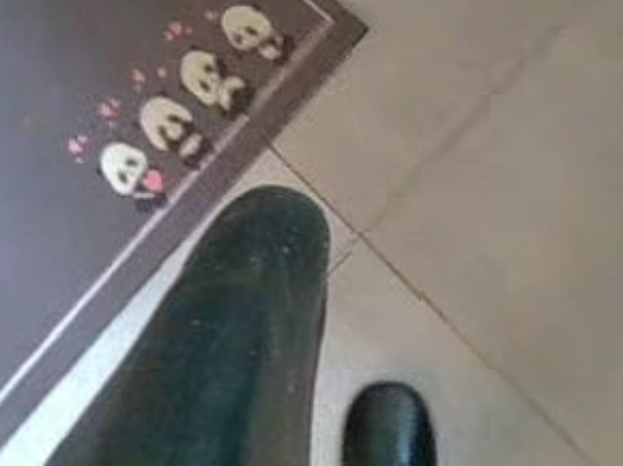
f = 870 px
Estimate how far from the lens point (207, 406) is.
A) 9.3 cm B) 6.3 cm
B
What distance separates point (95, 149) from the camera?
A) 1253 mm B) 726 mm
B
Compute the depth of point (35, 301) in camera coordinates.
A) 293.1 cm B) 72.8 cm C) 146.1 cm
B
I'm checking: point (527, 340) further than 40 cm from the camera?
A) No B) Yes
B
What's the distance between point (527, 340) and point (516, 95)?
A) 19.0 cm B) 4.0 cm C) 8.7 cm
A
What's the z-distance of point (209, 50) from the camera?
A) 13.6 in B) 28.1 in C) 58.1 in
B
